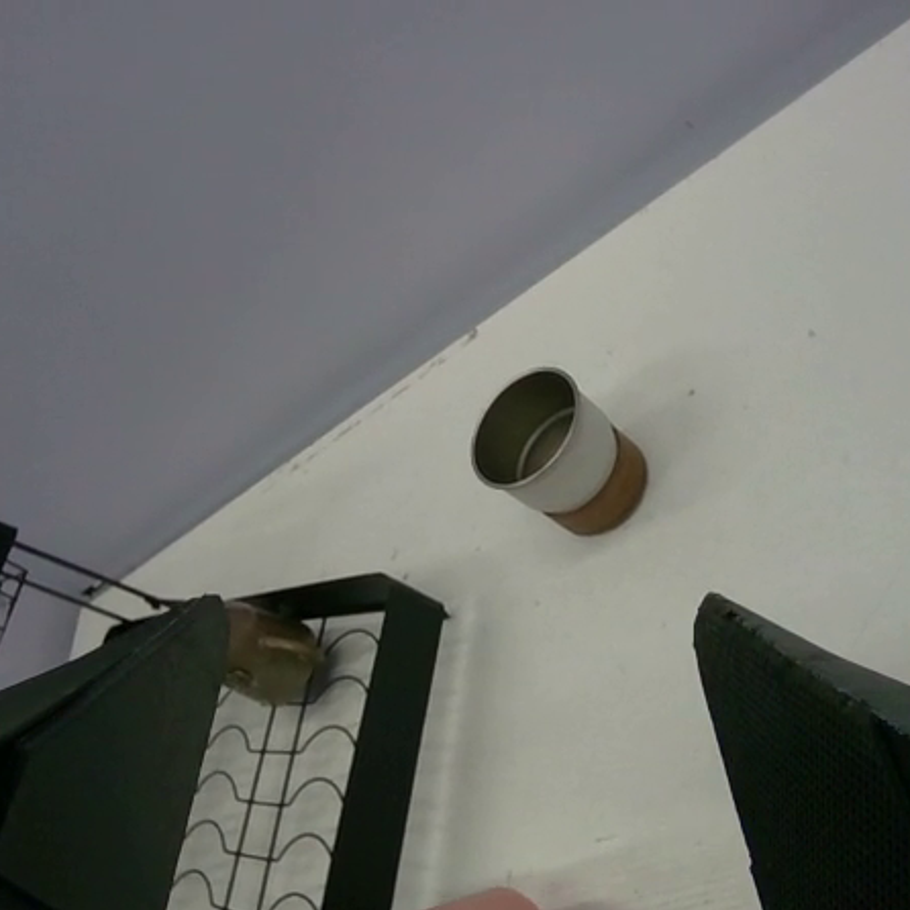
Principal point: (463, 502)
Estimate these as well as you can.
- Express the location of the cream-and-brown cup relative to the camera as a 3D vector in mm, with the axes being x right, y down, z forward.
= (67, -19, 444)
